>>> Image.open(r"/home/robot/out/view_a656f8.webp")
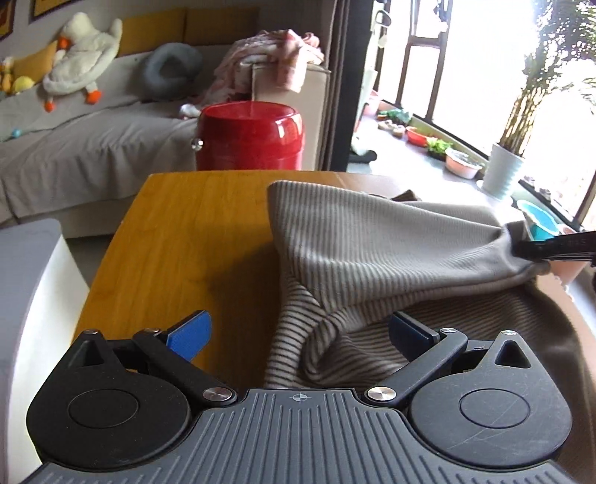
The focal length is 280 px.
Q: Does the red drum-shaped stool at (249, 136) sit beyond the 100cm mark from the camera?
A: no
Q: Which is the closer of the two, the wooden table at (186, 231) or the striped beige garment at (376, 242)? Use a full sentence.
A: The nearer to the camera, of the wooden table at (186, 231) and the striped beige garment at (376, 242), is the striped beige garment.
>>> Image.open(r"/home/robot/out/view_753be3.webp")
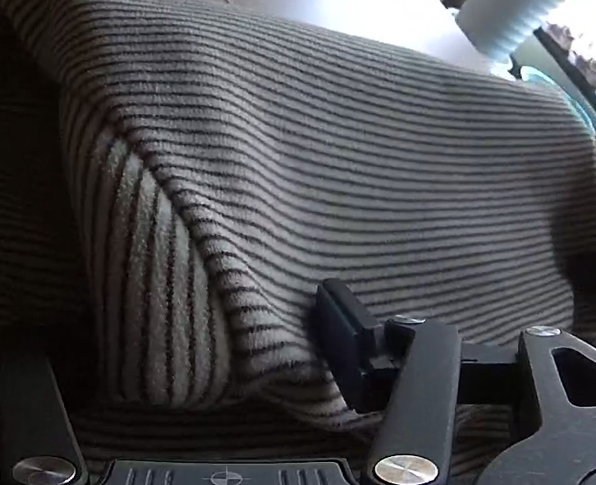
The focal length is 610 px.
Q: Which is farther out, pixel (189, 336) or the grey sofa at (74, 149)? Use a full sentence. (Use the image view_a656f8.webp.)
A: Of pixel (189, 336) and the grey sofa at (74, 149), the more distant from the viewpoint is the grey sofa at (74, 149).
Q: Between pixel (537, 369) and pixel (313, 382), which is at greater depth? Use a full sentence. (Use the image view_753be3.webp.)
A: Comparing pixel (537, 369) with pixel (313, 382), the object at greater depth is pixel (313, 382).
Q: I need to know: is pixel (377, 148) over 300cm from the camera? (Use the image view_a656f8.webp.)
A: no
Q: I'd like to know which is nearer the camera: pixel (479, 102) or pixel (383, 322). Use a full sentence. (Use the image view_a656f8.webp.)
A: Between pixel (479, 102) and pixel (383, 322), the lens is nearest to pixel (383, 322).
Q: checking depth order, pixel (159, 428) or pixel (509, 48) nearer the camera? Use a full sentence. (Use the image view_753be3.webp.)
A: Comparing pixel (159, 428) and pixel (509, 48), the smaller distance from the camera belongs to pixel (159, 428).
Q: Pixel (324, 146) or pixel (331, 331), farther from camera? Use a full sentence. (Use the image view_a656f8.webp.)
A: Between pixel (324, 146) and pixel (331, 331), the greater distance from the camera belongs to pixel (324, 146).
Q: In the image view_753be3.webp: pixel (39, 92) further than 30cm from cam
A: no
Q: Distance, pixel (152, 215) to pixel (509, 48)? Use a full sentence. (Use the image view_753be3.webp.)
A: Taking depth into account, pixel (152, 215) and pixel (509, 48) are 210.8cm apart.
